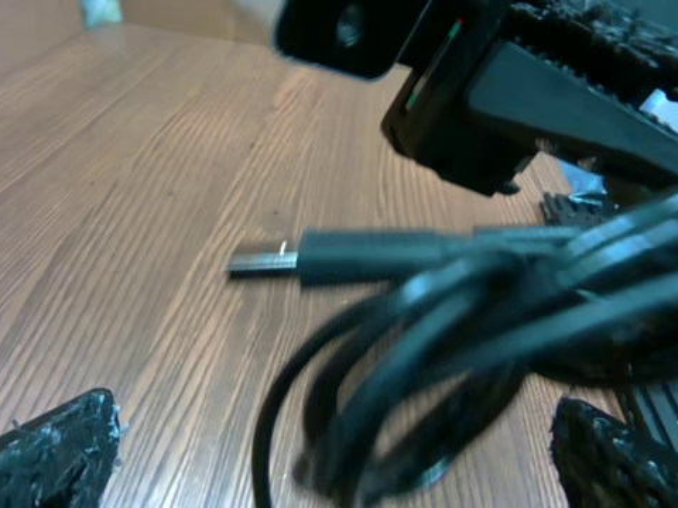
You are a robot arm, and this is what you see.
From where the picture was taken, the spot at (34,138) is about 0.535 m away.
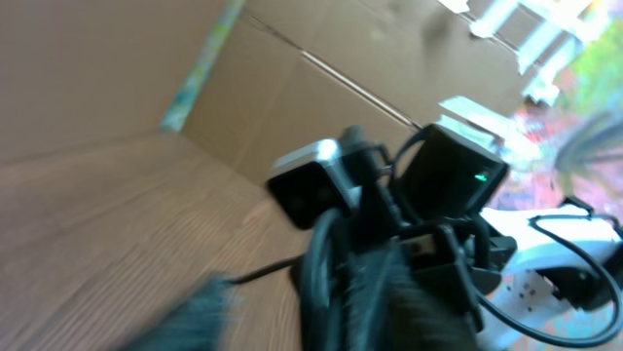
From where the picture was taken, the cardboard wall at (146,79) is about 0.754 m away.
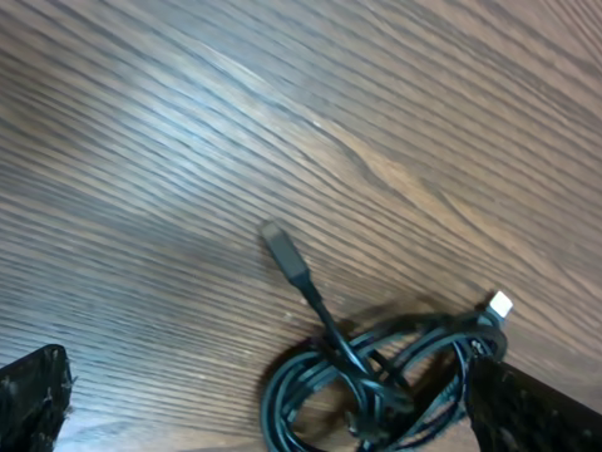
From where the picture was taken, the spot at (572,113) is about 0.271 m away.
